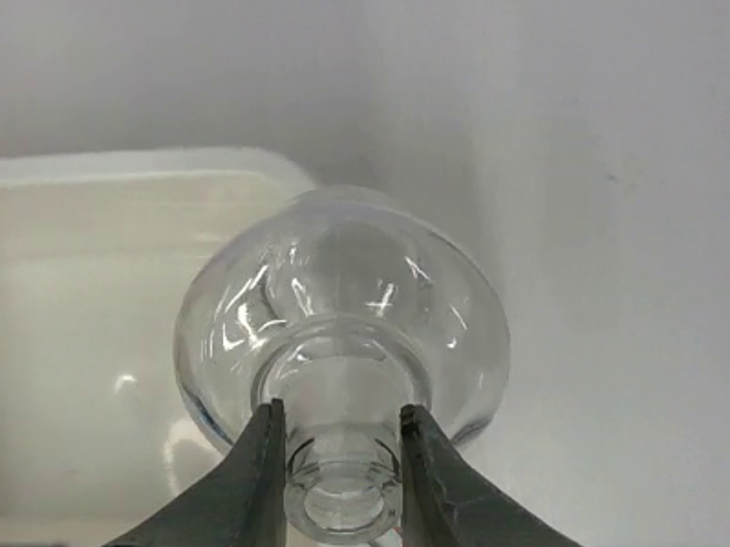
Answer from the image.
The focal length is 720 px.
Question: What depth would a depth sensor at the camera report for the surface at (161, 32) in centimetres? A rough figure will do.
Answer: 51

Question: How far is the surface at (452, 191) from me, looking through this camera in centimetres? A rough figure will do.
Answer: 49

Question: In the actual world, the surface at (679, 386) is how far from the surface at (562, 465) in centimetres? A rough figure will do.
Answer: 9

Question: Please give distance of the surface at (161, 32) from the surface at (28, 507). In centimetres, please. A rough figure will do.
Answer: 35

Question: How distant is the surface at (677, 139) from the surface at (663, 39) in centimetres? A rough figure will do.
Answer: 7

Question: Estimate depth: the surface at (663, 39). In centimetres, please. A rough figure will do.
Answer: 48

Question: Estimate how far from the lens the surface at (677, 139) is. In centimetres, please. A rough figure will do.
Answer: 48

